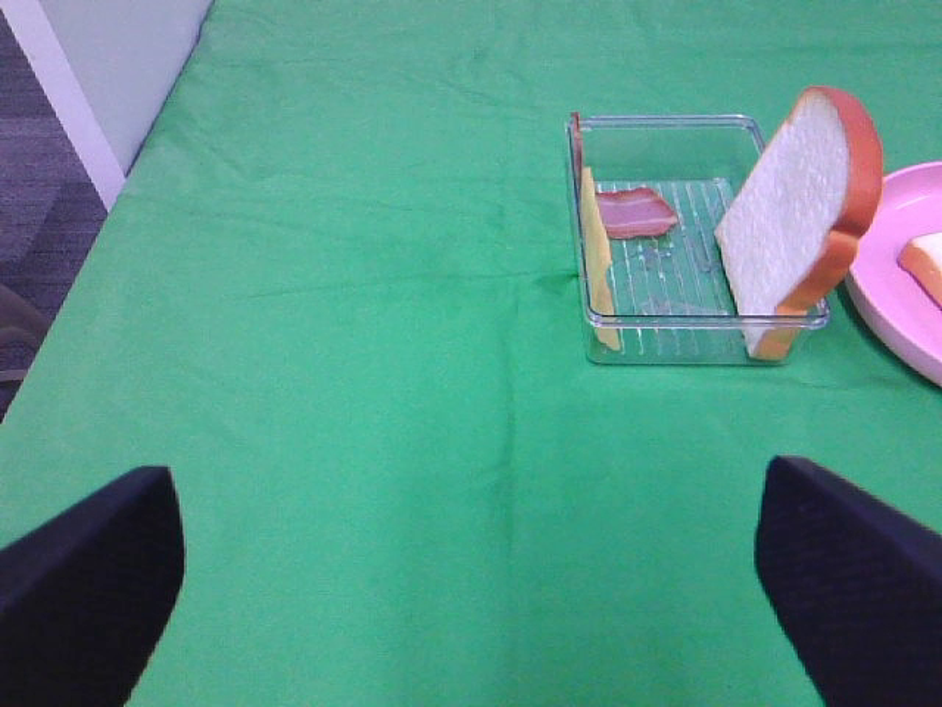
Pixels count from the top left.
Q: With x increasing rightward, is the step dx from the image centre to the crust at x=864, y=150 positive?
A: yes
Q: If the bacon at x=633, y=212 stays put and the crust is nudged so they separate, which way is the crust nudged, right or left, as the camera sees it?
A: right
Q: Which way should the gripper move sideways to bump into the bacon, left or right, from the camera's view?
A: right
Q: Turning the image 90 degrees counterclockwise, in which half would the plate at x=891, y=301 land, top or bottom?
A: top
